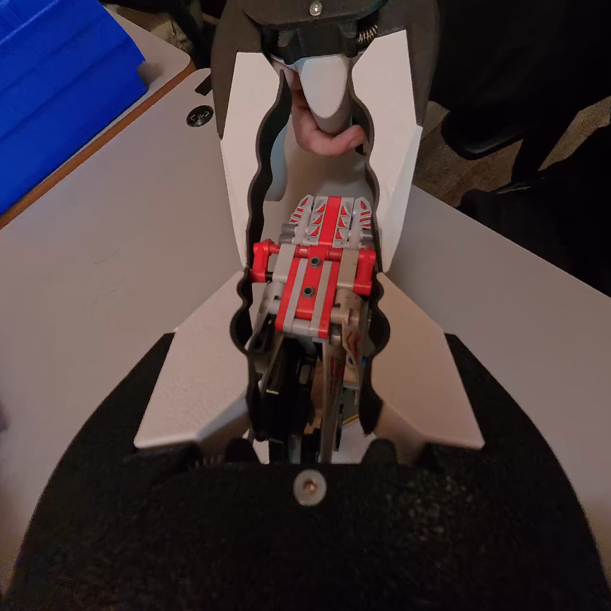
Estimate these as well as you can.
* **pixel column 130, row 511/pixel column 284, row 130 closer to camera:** pixel column 130, row 511
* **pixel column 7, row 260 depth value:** 312 mm
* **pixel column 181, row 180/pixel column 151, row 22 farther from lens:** pixel column 151, row 22
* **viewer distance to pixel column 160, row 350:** 86 mm
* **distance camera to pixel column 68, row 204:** 323 mm
